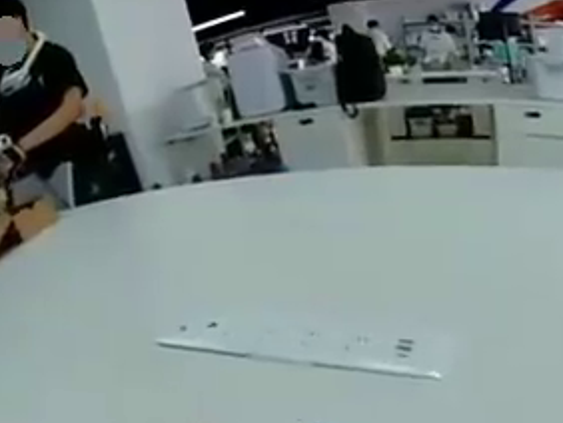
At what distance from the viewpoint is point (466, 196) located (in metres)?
0.667

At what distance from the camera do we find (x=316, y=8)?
5.799 meters

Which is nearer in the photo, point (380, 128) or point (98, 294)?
point (98, 294)

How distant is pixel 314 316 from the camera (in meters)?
0.425

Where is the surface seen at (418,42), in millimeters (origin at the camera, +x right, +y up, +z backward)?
(1849, 2446, -5360)

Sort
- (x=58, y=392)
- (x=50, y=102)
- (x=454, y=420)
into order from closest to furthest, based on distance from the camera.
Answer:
(x=454, y=420) → (x=58, y=392) → (x=50, y=102)

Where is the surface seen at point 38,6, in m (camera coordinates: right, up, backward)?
(-1.738, 1.712, -2.583)

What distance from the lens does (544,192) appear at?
2.089ft

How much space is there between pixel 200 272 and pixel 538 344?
440 mm

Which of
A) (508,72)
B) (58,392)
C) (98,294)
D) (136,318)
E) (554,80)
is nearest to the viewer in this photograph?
(58,392)

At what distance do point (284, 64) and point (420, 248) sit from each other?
212.3cm

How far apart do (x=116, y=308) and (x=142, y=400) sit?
0.722ft

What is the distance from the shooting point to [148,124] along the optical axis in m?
2.849

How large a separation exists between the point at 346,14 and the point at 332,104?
418.2 cm

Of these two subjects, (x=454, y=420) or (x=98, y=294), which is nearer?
(x=454, y=420)

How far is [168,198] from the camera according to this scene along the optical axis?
3.414 ft

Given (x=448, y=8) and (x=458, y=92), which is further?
(x=448, y=8)

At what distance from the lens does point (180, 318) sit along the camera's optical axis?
47.7cm

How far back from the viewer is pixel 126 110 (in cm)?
270.6

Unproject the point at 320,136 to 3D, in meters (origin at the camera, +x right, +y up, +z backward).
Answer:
(0.211, 0.418, -2.299)

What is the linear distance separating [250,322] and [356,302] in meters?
0.115

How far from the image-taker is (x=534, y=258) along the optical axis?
45.0 cm

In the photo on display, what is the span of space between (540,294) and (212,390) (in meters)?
0.348
